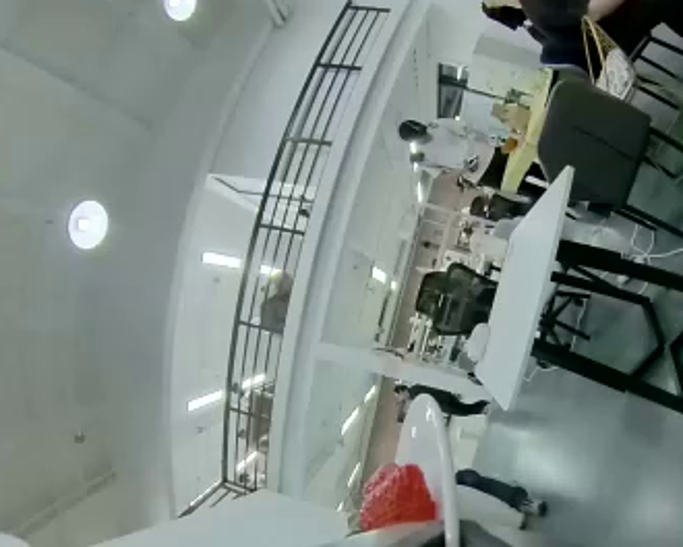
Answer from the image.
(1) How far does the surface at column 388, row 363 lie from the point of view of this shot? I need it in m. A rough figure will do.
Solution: 3.79 m
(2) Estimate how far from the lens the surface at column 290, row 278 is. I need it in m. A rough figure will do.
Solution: 4.66 m
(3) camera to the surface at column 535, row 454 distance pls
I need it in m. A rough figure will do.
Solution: 1.68 m
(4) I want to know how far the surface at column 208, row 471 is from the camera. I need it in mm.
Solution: 6890 mm
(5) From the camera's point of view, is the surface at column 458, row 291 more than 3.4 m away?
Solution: no
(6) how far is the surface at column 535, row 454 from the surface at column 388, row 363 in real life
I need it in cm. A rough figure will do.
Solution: 226 cm
